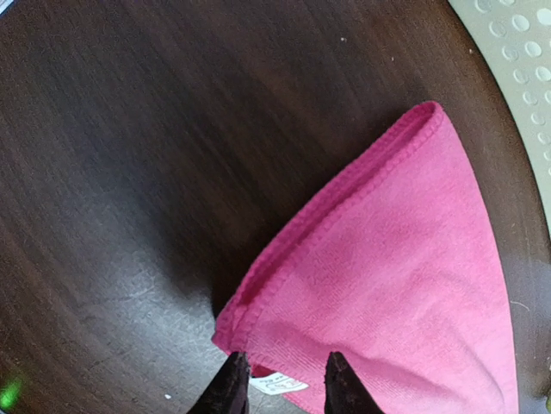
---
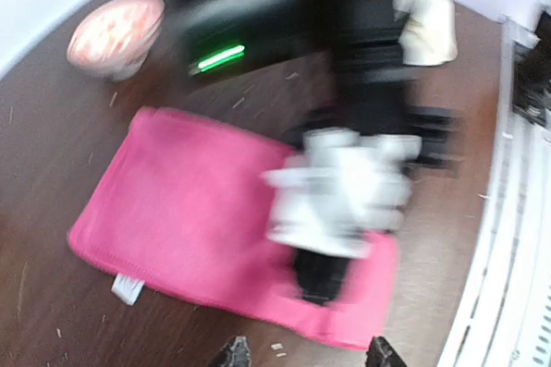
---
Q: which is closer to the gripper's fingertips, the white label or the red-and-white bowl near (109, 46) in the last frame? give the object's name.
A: The white label.
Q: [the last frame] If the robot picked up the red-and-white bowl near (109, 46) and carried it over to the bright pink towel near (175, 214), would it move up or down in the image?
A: Down.
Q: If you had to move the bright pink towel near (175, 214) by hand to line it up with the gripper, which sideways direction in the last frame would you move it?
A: Right.
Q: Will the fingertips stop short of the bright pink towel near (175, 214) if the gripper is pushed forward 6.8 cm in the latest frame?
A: Yes.
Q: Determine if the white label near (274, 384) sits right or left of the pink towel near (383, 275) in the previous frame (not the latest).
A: Left.
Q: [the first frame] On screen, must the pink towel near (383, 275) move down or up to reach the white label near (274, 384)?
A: Down.
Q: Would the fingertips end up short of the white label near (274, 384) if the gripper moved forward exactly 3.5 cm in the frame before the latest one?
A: No.
